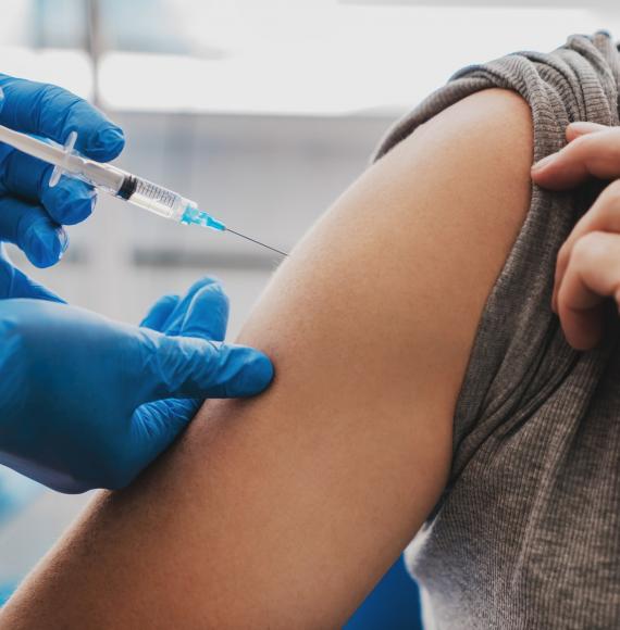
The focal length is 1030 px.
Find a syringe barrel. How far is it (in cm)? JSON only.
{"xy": [153, 198], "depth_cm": 40.3}
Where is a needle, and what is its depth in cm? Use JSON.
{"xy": [256, 241], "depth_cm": 39.5}
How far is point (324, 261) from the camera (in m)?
0.357
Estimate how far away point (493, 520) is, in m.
0.339
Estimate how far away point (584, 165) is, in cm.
33.2
